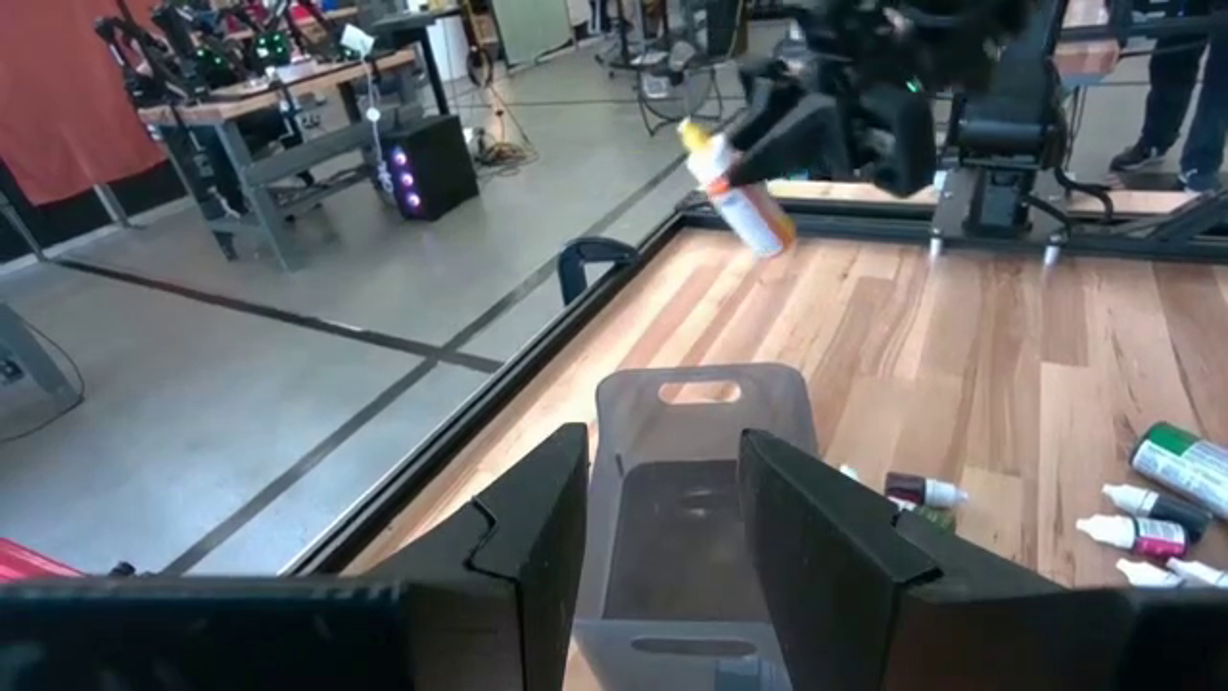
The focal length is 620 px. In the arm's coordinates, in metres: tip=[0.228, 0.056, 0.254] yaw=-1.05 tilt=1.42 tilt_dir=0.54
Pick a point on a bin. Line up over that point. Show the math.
Bin: at (695, 503)
Where the gripper would land: below the image
Gap right in the image ~ 0.015 m
Gap up in the image ~ 0.241 m
Image right, in the arm's axes = (cos(yaw), sin(yaw)) = (cos(-1.05), sin(-1.05)) = (0.498, -0.867)
Image up, in the arm's axes = (-sin(yaw), cos(yaw)) = (0.867, 0.498)
Move = gap right * image right + gap up * image up = 0.015 * (0.498, -0.867) + 0.241 * (0.867, 0.498) = (0.216, 0.107) m
Goal = tip + move = (0.228, 0.056) + (0.216, 0.107) = (0.444, 0.163) m
Distance to move = sqrt(0.216**2 + 0.107**2) = 0.241 m
Lined up before the move (within 0.02 m)? 0.241 >= 0.02, so no
